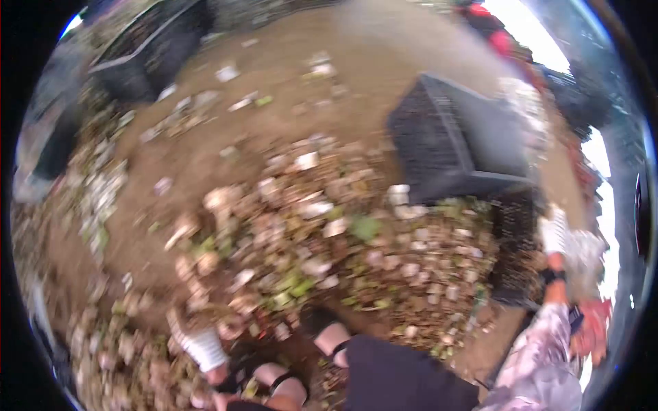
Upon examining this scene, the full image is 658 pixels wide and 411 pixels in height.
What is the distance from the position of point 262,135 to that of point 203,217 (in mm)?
244

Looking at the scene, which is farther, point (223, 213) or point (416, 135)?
point (416, 135)

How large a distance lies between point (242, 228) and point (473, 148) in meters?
0.52

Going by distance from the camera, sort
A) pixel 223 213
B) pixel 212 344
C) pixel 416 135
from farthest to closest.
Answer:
pixel 416 135
pixel 223 213
pixel 212 344

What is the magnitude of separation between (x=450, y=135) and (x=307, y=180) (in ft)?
1.06

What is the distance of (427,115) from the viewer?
0.42 m

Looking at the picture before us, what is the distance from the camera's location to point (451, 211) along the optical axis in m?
0.53

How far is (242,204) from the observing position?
0.43m

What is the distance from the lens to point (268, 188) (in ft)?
1.46

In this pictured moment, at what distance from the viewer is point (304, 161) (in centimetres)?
46.1

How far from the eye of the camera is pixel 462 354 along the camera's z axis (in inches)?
21.39

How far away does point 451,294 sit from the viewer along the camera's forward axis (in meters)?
0.49

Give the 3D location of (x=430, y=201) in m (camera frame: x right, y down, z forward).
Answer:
(0.275, -0.032, 0.540)

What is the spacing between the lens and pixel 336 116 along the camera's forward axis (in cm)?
54.1

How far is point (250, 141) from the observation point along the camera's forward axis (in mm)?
472

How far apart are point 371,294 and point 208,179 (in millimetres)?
491

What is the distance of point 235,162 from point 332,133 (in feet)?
0.85

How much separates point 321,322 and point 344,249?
179 mm

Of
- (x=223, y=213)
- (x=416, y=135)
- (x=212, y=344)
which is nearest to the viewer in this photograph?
(x=212, y=344)

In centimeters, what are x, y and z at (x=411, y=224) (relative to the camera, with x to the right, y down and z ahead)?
(22.0, 3.0, 55.2)

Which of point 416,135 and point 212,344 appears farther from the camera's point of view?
point 416,135

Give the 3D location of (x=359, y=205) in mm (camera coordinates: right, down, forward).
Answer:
(67, -19, 504)
